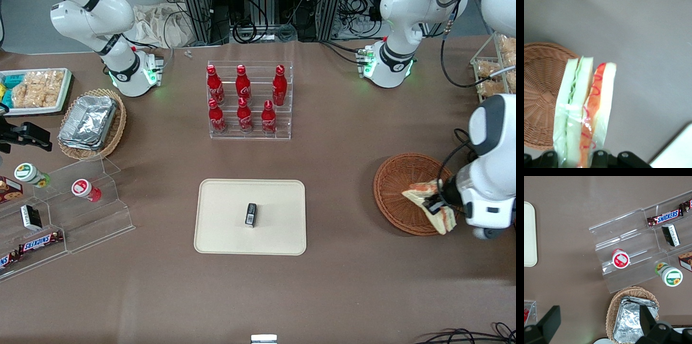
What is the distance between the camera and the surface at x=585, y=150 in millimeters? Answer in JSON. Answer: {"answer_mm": 115}
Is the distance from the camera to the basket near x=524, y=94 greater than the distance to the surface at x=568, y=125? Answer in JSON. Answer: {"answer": true}
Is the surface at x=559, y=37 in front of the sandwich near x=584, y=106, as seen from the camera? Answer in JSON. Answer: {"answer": false}
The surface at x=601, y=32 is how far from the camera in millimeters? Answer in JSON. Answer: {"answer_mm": 404}
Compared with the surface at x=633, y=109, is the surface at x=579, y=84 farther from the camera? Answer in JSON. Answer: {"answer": false}
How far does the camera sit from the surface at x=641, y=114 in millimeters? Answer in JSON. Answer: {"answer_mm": 451}
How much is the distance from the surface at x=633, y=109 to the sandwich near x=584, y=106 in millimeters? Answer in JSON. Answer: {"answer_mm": 339}
